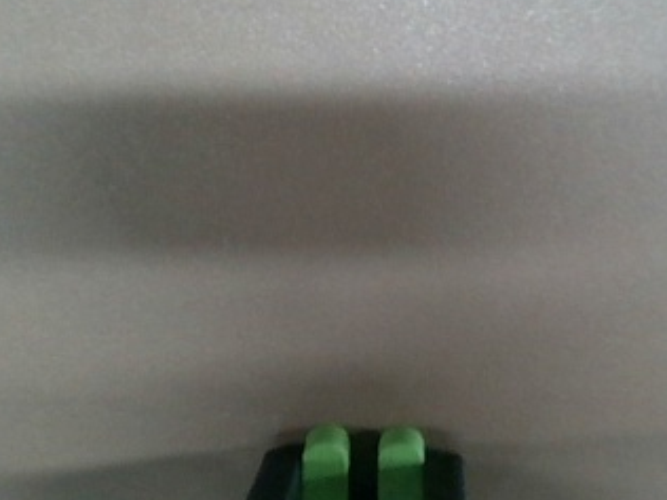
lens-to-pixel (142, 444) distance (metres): 0.164
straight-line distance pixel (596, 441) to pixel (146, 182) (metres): 0.098
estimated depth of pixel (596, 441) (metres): 0.155
